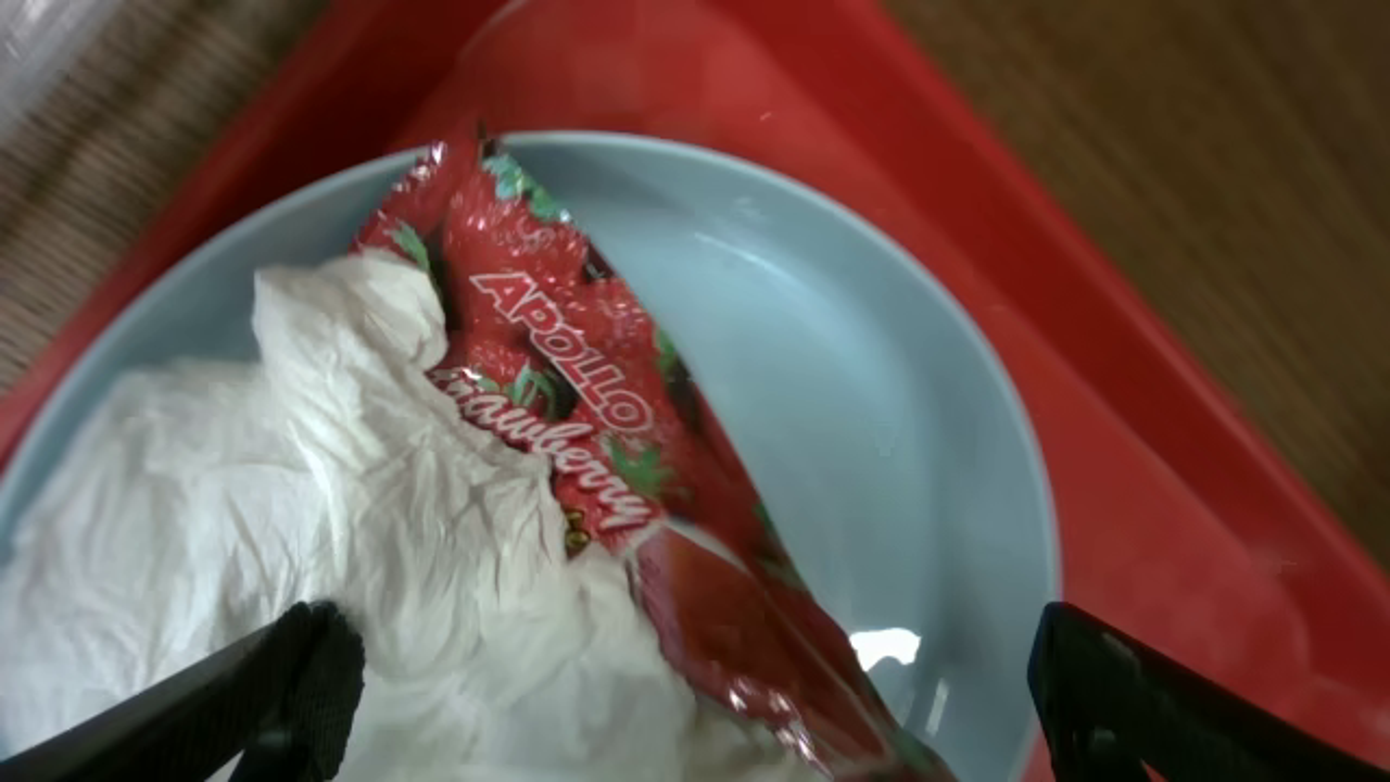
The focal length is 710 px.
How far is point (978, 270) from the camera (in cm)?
15.3
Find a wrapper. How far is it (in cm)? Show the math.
Position in the image: (561, 372)
Edge pixels: (583, 549), (723, 436)
Size in pixels = √((723 − 583)² + (549 − 436)²) = 180 px
Real size ≈ 2.9 cm
Depth = focal length × real size / size in pixels = 710 × 2.9 / 180 = 11.4 cm
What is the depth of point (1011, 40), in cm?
15.1
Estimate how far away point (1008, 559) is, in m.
0.149
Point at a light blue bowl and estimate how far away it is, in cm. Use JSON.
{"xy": [837, 355], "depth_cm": 14.7}
